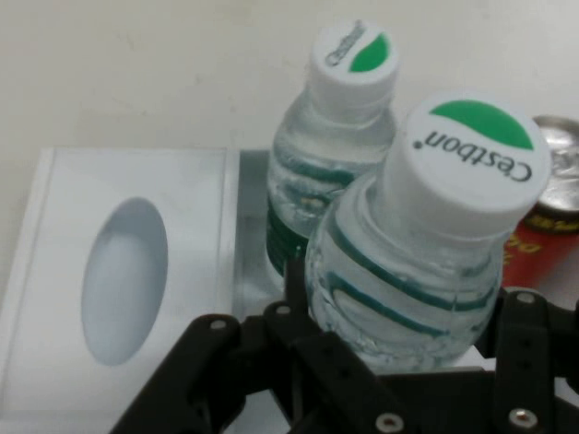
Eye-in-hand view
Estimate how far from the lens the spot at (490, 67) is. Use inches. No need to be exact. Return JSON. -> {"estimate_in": 19}
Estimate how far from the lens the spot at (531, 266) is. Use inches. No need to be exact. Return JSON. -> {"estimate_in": 11}
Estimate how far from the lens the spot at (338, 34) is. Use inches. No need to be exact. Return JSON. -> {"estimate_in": 8}
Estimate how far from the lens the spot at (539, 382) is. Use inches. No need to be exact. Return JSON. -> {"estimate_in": 4}
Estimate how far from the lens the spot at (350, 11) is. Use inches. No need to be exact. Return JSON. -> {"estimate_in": 20}
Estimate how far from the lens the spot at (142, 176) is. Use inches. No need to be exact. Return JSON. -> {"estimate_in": 12}
